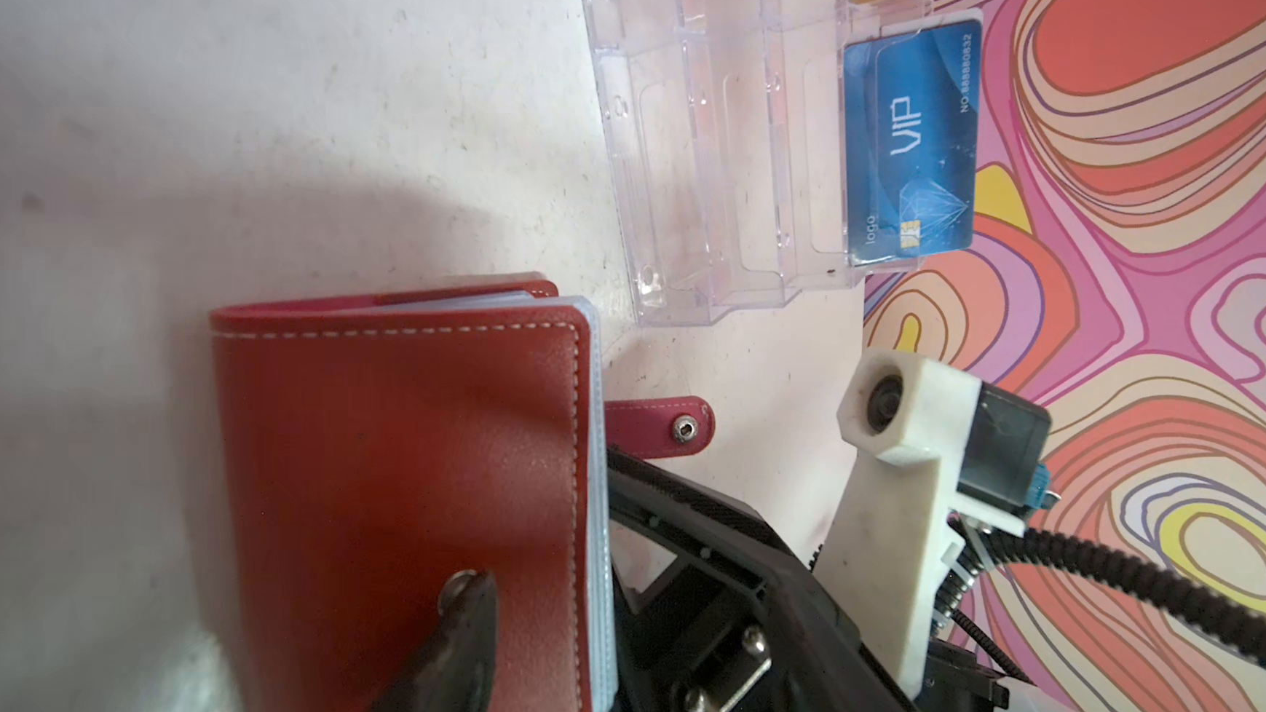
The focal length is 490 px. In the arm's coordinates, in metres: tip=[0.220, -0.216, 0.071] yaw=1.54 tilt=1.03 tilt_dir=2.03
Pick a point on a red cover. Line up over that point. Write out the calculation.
Red cover: at (406, 426)
Going straight down, the gripper lands at: (571, 585)
Offset right in the picture ≈ -0.025 m
Offset up in the picture ≈ 0.034 m
Picture right, in the arm's axes = (cos(yaw), sin(yaw)) = (cos(1.54), sin(1.54)) = (0.031, 1.000)
Picture up, in the arm's axes = (-sin(yaw), cos(yaw)) = (-1.000, 0.031)
Move = offset right × picture right + offset up × picture up = -0.025 × (0.031, 1.000) + 0.034 × (-1.000, 0.031) = (-0.035, -0.024) m
Goal = tip + move = (0.220, -0.216) + (-0.035, -0.024) = (0.185, -0.240) m
Distance to move = √((-0.035)² + (-0.024)²) = 0.042 m
Lined up to begin with (within 0.02 m)? 0.042 ≥ 0.02, so no
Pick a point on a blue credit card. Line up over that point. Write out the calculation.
Blue credit card: at (911, 77)
Going straight down, the gripper lands at: (571, 585)
Offset right in the picture ≈ 0.160 m
Offset up in the picture ≈ 0.141 m
Picture right, in the arm's axes = (cos(yaw), sin(yaw)) = (cos(1.54), sin(1.54)) = (0.031, 1.000)
Picture up, in the arm's axes = (-sin(yaw), cos(yaw)) = (-1.000, 0.031)
Move = offset right × picture right + offset up × picture up = 0.160 × (0.031, 1.000) + 0.141 × (-1.000, 0.031) = (-0.136, 0.164) m
Goal = tip + move = (0.220, -0.216) + (-0.136, 0.164) = (0.084, -0.052) m
Distance to move = √((-0.136)² + 0.164²) = 0.213 m
Lined up to begin with (within 0.02 m)? 0.213 ≥ 0.02, so no
